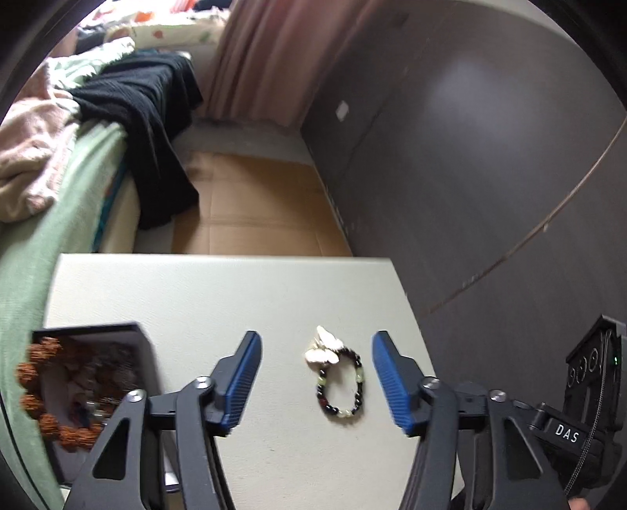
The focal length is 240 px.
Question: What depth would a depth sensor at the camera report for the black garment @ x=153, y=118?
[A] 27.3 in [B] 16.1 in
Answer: [B] 16.1 in

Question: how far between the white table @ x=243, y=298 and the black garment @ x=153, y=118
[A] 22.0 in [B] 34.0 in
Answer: [A] 22.0 in

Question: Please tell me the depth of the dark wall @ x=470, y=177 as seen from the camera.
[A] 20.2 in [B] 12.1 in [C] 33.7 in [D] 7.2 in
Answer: [A] 20.2 in

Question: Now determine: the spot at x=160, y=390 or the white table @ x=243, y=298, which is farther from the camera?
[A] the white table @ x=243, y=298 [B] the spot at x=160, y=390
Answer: [A] the white table @ x=243, y=298

